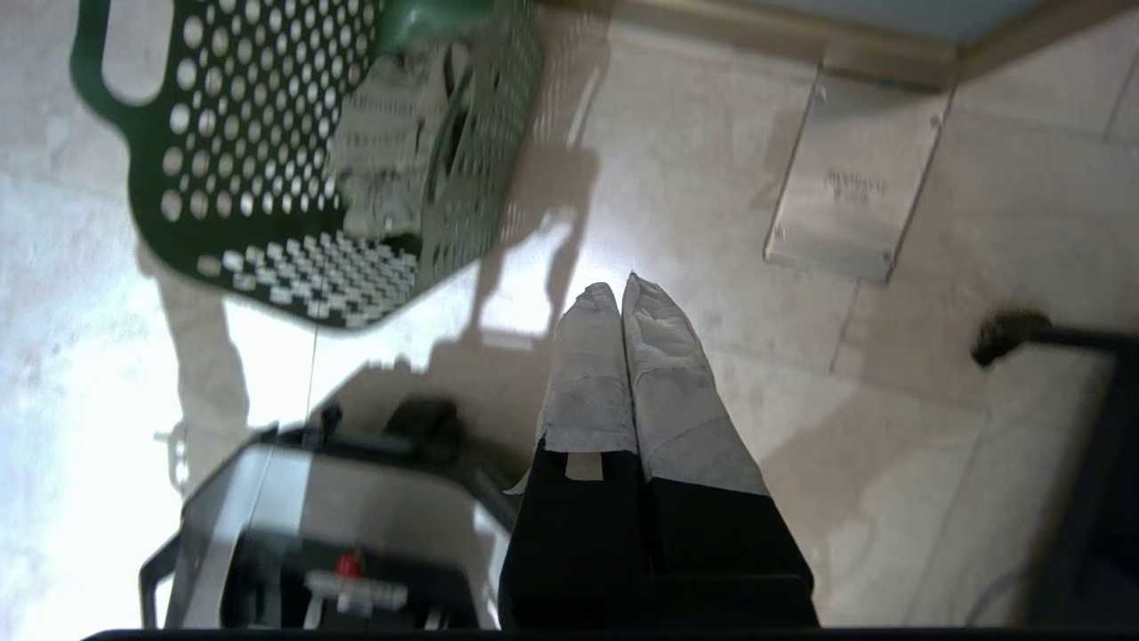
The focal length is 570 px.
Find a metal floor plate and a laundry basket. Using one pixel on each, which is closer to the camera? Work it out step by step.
Metal floor plate: pixel (872, 127), depth ≈ 68.1 cm
Laundry basket: pixel (235, 197), depth ≈ 61.0 cm
Depths: 61.0 < 68.1
Answer: laundry basket
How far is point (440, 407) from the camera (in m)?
0.775
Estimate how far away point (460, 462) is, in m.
0.620
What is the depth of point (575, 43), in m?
0.724
